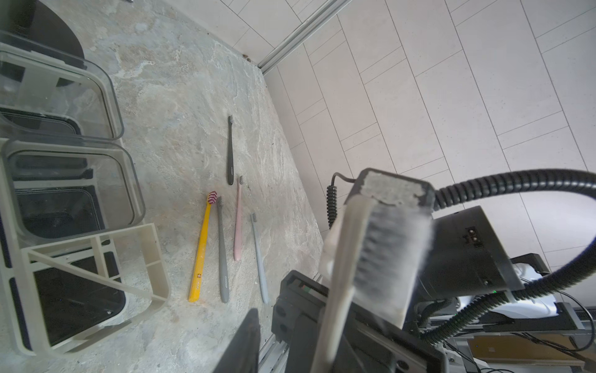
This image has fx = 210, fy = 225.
Looking through the camera, the toothbrush holder near x=156, y=248 is about 19.1 cm away.
In the real scene, the yellow brush near x=201, y=248 and the toothbrush holder near x=156, y=248 are separated by 15.9 cm, point to point.
The yellow brush near x=201, y=248 appears at a camera distance of 34.4 cm.
Between the surface at x=349, y=120 and the surface at x=238, y=207, the object deeper in the scene is the surface at x=349, y=120.
Between the surface at x=443, y=160 and the surface at x=109, y=54, the one that comes first in depth is the surface at x=109, y=54.
From the viewpoint of this photo, the surface at x=342, y=70 is 69.3 cm away.
